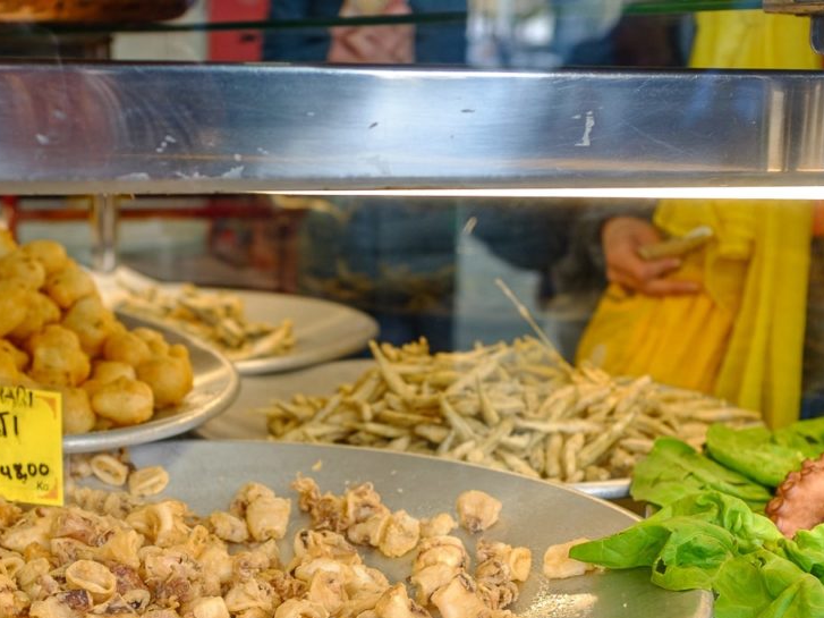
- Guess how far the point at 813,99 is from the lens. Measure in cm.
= 88.5
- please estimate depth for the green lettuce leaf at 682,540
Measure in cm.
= 97.4
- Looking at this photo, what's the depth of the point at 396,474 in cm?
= 117.3
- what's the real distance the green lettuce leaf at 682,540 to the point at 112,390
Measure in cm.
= 36.1
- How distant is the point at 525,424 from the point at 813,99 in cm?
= 46.2
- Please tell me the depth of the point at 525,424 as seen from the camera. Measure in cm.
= 131.9
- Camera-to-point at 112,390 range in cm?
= 116.3
